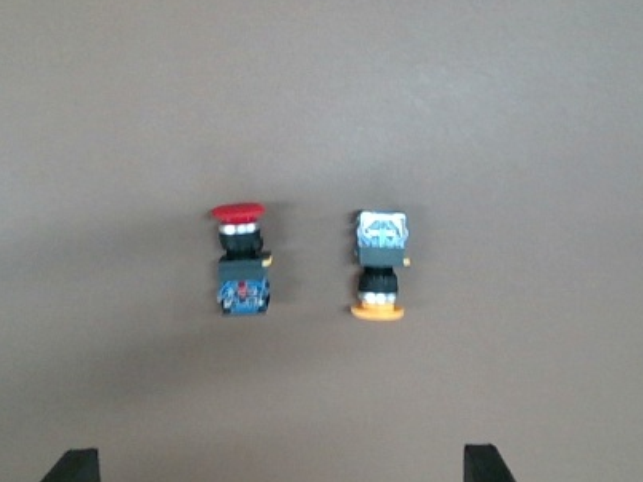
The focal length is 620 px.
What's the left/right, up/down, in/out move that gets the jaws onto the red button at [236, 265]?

0.047 m to the left, 0.004 m up and 0.278 m forward from the fingertips.

